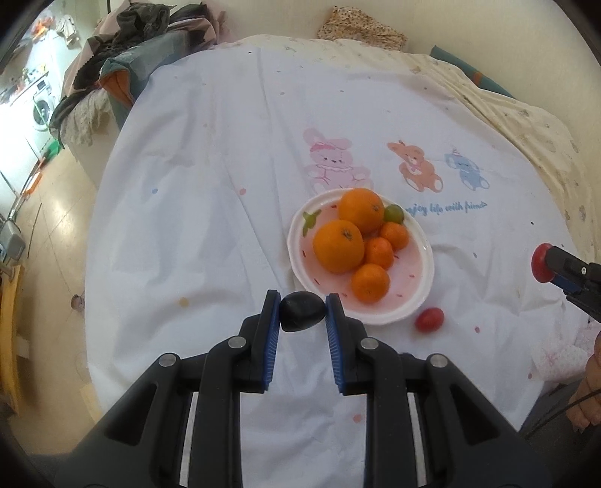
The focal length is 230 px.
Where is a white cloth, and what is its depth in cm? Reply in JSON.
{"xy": [210, 210], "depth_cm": 27.8}
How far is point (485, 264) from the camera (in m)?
0.30
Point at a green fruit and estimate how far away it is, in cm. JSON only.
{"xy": [394, 213], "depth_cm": 30.2}
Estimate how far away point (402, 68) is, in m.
0.75
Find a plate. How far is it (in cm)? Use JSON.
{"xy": [424, 277], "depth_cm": 26.9}
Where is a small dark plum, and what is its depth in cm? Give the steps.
Position in the image: (302, 311)
Opposite edges: (298, 291), (305, 329)
Size in pixels = sqrt((305 - 298)^2 + (329 - 291)^2) = 39 px
Actual size ≈ 2.0 cm
Depth = focal length * actual size / size in pixels = 230 * 2.0 / 39 = 11.8 cm
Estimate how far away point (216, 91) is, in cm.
41.9
